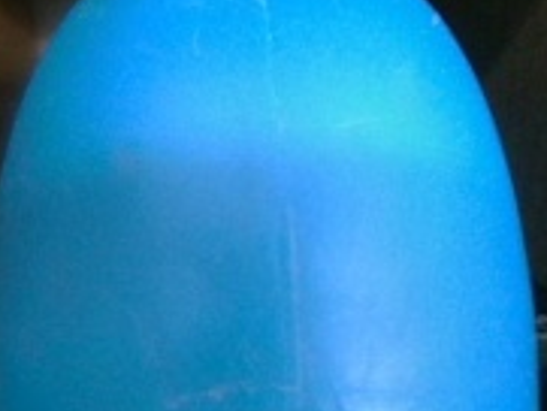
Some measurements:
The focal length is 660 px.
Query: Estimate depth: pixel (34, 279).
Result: 0.070 m.
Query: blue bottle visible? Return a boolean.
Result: True
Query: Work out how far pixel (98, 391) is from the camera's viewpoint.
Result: 0.066 m.
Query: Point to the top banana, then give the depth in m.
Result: I don't see the top banana anywhere in the frame.
